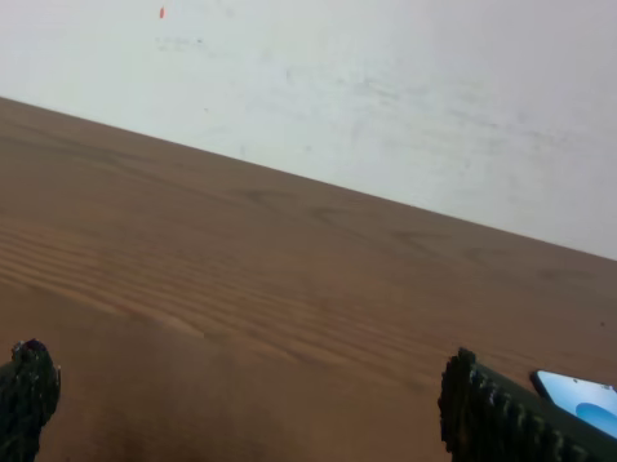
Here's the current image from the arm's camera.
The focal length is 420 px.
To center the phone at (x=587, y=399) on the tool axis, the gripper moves 28.5 centimetres to the right and 20.5 centimetres down.
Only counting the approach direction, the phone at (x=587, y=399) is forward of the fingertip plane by 18.0 centimetres.
